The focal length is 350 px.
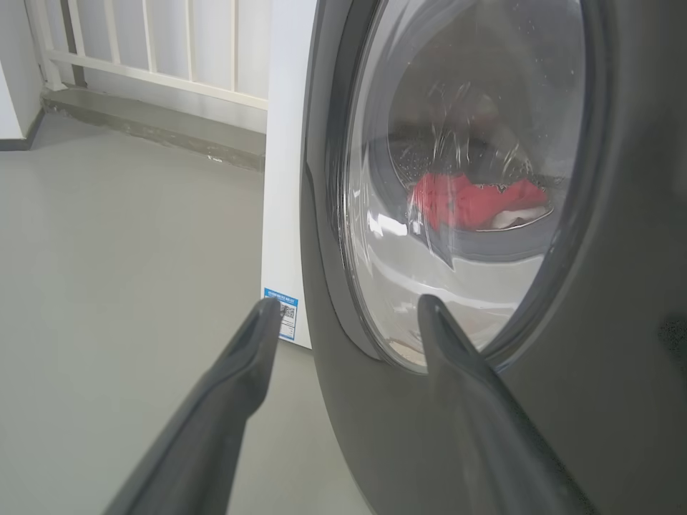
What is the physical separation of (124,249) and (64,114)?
1.033 metres

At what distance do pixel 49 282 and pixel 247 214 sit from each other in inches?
19.77

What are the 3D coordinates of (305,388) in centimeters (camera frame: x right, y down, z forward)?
(-6.8, 23.2, 62.0)

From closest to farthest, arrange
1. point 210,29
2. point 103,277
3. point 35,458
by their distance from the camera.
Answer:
1. point 35,458
2. point 103,277
3. point 210,29

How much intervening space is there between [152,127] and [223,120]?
254 millimetres

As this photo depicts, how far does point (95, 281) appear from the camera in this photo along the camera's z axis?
0.761 m

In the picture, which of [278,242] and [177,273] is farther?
[177,273]

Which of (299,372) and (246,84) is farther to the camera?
(246,84)

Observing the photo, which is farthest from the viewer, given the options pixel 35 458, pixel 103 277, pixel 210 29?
pixel 210 29

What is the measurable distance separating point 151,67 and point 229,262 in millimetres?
888

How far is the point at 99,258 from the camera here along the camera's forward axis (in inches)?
32.21

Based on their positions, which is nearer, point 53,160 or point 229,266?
point 229,266

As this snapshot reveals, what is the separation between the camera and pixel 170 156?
127.3 cm

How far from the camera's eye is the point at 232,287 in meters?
0.796

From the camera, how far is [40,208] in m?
0.956

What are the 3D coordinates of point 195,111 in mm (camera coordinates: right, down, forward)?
(-566, -560, 1304)

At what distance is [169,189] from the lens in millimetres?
1096

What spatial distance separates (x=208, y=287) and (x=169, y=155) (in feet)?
2.417

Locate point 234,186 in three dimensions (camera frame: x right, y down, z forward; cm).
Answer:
(-36.5, -23.7, 115.6)

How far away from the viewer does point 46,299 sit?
2.300ft

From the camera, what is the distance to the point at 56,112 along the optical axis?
141.1 cm

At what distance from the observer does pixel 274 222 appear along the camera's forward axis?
21.05 inches

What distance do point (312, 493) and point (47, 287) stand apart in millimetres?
690
